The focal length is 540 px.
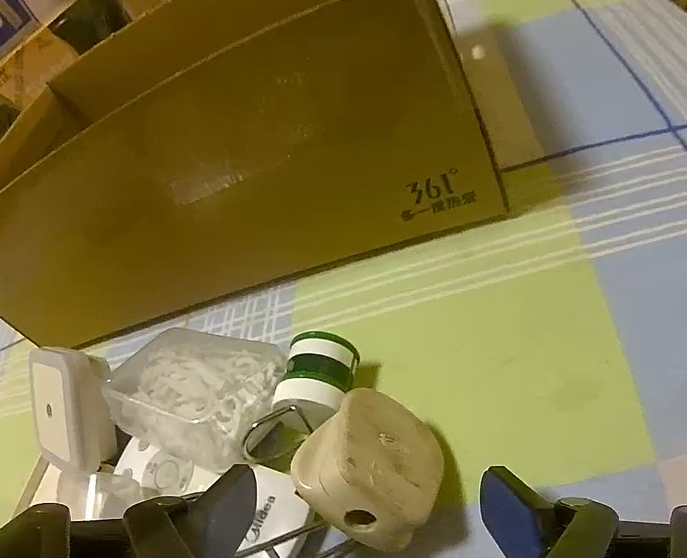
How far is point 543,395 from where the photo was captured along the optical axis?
0.625ft

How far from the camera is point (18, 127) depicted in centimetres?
37.6

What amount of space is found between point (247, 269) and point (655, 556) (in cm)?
24.5

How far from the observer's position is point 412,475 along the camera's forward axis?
0.531ft

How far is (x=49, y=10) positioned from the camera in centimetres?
130.8

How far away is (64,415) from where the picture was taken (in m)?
0.241

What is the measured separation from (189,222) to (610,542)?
235 millimetres

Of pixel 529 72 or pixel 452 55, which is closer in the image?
pixel 452 55

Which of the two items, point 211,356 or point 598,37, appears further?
point 598,37

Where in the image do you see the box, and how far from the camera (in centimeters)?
[239, 156], 23.2 centimeters

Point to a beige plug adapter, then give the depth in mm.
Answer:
(369,472), 153 mm

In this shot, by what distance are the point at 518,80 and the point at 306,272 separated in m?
0.189

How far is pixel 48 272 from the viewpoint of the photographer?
291 mm

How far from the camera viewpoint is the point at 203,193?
247 millimetres

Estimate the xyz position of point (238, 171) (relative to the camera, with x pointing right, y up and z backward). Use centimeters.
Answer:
(-4.7, 4.9, -23.8)

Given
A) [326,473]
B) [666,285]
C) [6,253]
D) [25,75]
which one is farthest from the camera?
[25,75]

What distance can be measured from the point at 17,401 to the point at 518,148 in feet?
1.273

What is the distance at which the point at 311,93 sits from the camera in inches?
8.17

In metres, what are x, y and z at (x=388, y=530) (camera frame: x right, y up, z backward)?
(0.013, -0.076, -0.153)
